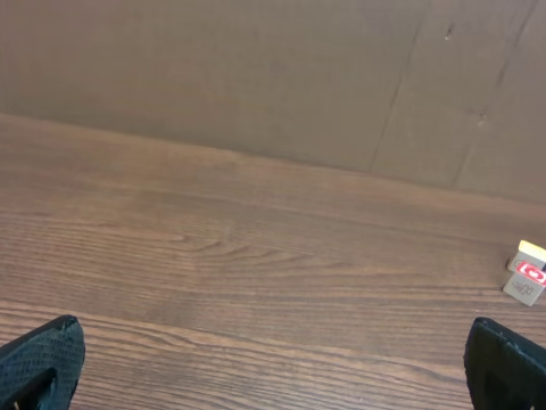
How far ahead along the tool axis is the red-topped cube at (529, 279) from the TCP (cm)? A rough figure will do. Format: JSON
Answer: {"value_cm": 24}
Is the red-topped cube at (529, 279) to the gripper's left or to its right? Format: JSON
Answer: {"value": "right"}
